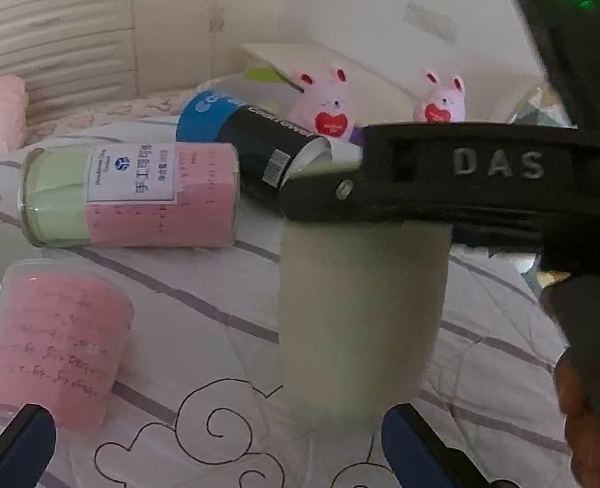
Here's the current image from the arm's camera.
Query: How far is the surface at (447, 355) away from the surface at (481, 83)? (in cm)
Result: Approx. 113.3 centimeters.
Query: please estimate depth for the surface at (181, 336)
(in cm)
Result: Approx. 19.9 centimeters.
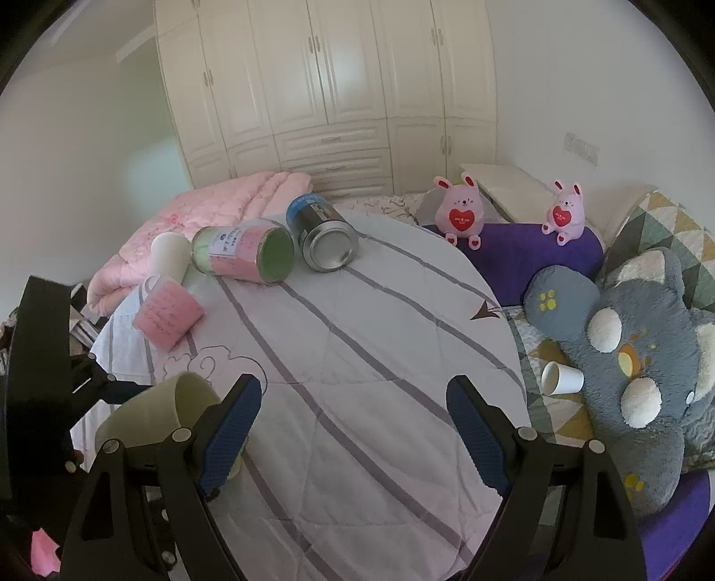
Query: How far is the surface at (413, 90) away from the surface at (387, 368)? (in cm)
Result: Approx. 187.9 centimeters.
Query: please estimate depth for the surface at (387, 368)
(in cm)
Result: Approx. 20.8 centimeters.
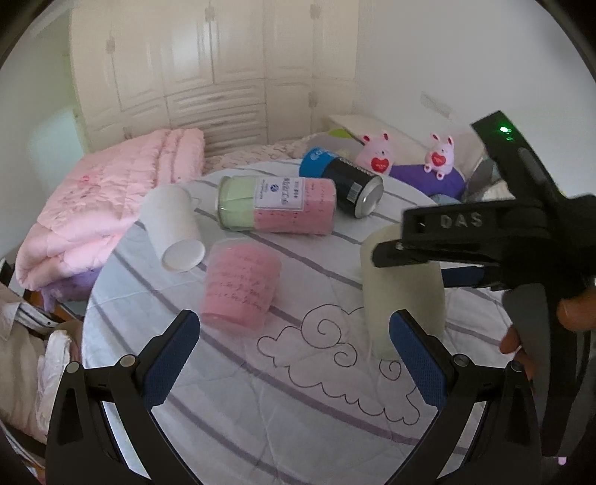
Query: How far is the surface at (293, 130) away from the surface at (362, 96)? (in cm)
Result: Approx. 67.5 centimeters.
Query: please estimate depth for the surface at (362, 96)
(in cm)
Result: Approx. 155.9 centimeters.
